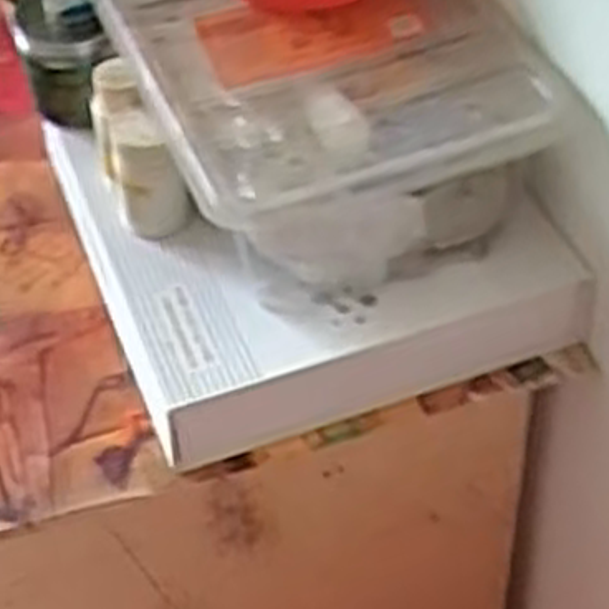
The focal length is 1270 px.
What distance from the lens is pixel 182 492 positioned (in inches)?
32.24

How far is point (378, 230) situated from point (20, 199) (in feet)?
1.12

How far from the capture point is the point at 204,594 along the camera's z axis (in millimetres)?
923

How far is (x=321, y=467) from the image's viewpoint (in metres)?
0.85

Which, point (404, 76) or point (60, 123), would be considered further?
point (60, 123)

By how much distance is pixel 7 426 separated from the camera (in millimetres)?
834

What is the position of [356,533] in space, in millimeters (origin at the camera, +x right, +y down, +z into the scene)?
(39, 170, 941)

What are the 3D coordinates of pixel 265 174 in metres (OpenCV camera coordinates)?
(-0.023, -0.076, 0.756)

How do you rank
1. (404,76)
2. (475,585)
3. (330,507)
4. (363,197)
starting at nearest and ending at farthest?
(363,197), (404,76), (330,507), (475,585)

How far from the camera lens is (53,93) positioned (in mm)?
952

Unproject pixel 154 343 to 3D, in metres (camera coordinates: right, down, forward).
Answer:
(-0.098, 0.026, 0.834)

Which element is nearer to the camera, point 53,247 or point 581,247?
point 581,247

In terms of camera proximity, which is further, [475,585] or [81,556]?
[475,585]

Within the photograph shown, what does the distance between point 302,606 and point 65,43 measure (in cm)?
45.9

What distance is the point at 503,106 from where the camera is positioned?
2.460ft

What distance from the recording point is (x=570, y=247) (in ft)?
2.64

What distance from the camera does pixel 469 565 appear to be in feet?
3.43

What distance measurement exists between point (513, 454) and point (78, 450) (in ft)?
1.08

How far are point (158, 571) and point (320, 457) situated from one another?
151 millimetres

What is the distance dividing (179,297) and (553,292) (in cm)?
23.9

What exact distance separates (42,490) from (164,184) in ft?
0.68

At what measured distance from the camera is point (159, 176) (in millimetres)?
810

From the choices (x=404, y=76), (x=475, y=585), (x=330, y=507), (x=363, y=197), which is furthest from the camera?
(x=475, y=585)
